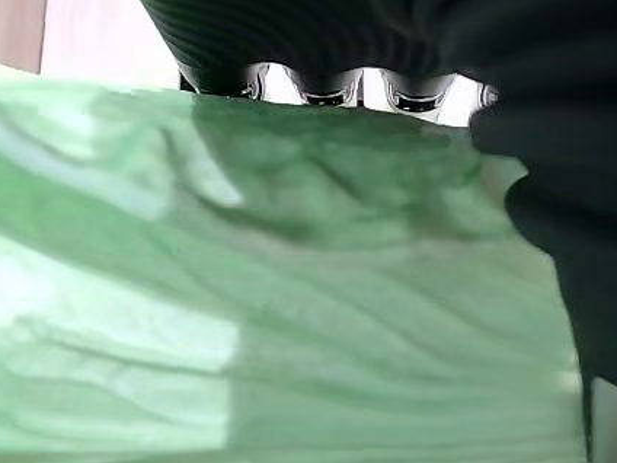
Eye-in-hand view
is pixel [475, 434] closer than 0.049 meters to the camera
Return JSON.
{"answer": false}
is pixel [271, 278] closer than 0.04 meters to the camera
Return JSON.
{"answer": false}
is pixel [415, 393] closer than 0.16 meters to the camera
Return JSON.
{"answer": true}
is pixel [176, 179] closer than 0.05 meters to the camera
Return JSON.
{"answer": false}
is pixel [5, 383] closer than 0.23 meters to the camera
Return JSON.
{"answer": true}
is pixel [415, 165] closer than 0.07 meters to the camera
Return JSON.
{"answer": false}
